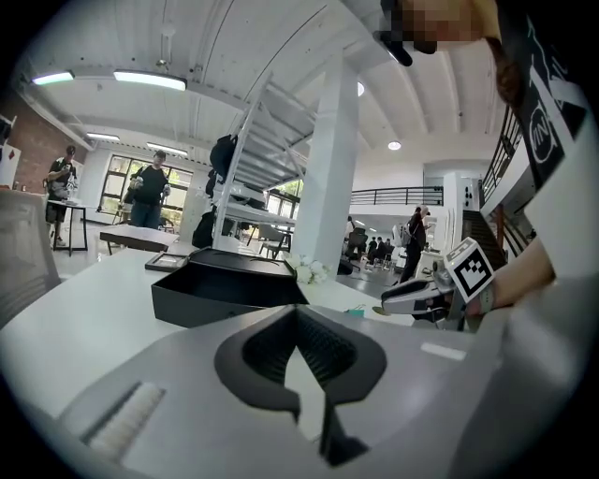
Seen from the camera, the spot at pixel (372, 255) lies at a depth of 514.2 centimetres.
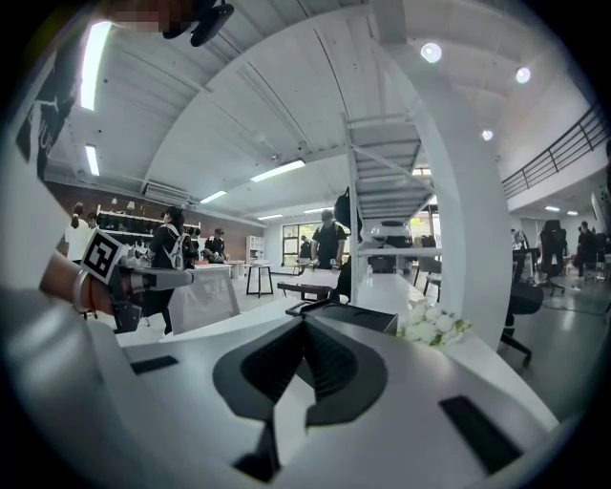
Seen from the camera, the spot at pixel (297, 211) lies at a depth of 501.9 centimetres.
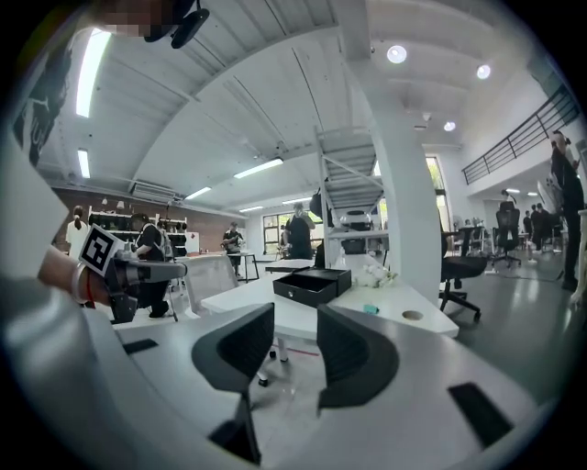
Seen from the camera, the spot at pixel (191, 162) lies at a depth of 254.4 centimetres.
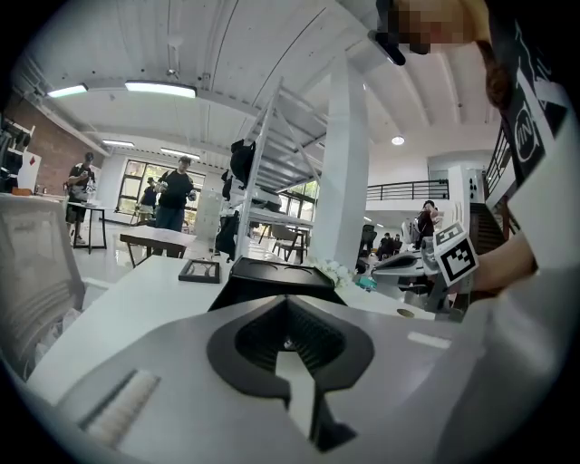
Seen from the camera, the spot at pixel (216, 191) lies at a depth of 477.9 centimetres.
